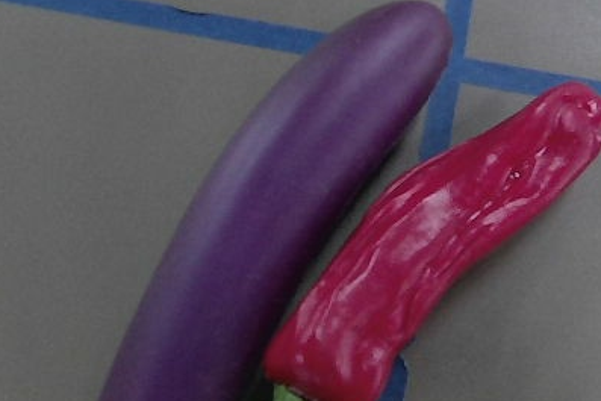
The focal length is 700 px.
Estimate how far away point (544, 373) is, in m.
0.232
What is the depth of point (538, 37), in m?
0.257
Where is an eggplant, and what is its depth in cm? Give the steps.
Position in the image: (291, 171)
Edge pixels: (157, 268), (272, 329)
Size in pixels = sqrt((272 - 157)^2 + (329 - 268)^2) = 130 px
Real size: about 3.8 cm
Depth = focal length * real size / size in pixels = 700 * 3.8 / 130 = 20.5 cm
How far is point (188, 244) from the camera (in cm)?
20.3
